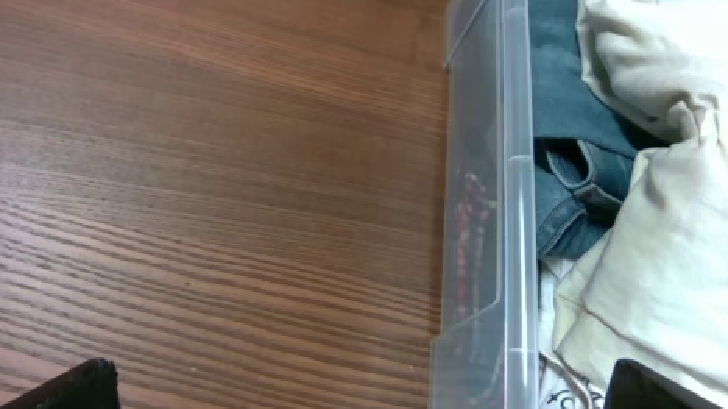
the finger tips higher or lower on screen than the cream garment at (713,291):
Lower.
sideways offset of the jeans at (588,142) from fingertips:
0.121 m right.
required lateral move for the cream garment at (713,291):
Right.
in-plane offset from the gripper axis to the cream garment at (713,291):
0.152 m right and 0.057 m down.
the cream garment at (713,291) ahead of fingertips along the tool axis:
0.110 m.
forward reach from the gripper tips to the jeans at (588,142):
0.189 m.
